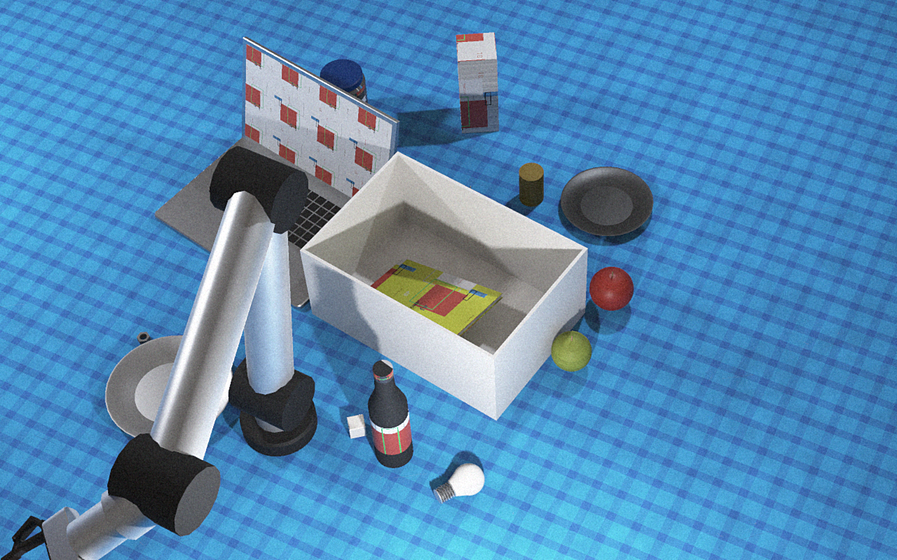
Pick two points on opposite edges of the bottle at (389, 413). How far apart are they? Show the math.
True size ≈ 5.8 cm
Edges: (369, 416), (408, 411)
Size in the image = sqrt((408 - 369)^2 + (416 - 411)^2) = 39 px
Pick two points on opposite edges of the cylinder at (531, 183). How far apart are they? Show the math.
True size ≈ 7.8 cm
Edges: (531, 162), (531, 206)
Size in the image = 206 - 162 = 44 px
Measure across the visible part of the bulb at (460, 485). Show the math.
True size ≈ 7.8 cm
Edges: (442, 503), (480, 468)
Size in the image = sqrt((480 - 442)^2 + (503 - 468)^2) = 52 px
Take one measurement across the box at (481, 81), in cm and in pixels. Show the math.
True size ≈ 6.8 cm
Edges: (459, 83), (497, 81)
Size in the image = sqrt((497 - 459)^2 + (83 - 81)^2) = 38 px
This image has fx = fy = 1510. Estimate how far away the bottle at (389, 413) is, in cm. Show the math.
Distance from the camera = focal length * true size / size in the image = 1510 * 5.8 / 39 = 224.6 cm
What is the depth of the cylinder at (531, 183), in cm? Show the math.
Distance from the camera = focal length * true size / size in the image = 1510 * 7.8 / 44 = 267.7 cm
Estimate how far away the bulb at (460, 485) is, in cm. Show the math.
Distance from the camera = focal length * true size / size in the image = 1510 * 7.8 / 52 = 226.5 cm
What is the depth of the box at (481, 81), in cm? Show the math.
Distance from the camera = focal length * true size / size in the image = 1510 * 6.8 / 38 = 270.2 cm
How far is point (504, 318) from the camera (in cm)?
253.2
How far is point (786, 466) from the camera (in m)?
2.334
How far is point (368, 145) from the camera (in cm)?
259.1
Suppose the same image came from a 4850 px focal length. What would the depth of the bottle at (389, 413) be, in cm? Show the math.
Distance from the camera = focal length * true size / size in the image = 4850 * 5.8 / 39 = 721.3 cm
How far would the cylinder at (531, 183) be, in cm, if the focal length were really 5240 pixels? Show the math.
Distance from the camera = focal length * true size / size in the image = 5240 * 7.8 / 44 = 928.9 cm
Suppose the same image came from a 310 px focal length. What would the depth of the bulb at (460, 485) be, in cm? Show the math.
Distance from the camera = focal length * true size / size in the image = 310 * 7.8 / 52 = 46.5 cm
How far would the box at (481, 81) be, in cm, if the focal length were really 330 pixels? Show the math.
Distance from the camera = focal length * true size / size in the image = 330 * 6.8 / 38 = 59.1 cm
